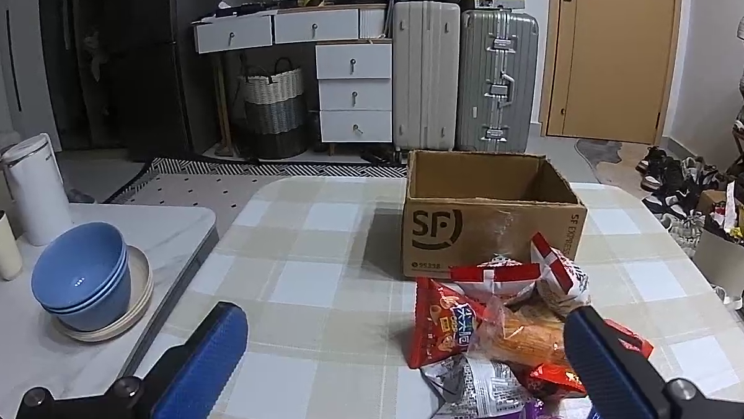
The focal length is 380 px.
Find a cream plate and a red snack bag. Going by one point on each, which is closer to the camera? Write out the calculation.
Cream plate: pixel (128, 321), depth ≈ 46.8 cm
Red snack bag: pixel (448, 315), depth ≈ 37.4 cm
Depths: 37.4 < 46.8
Answer: red snack bag
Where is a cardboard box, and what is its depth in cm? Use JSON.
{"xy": [472, 206], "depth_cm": 46.6}
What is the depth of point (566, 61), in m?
2.60
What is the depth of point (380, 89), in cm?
210.3
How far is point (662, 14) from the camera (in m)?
2.33
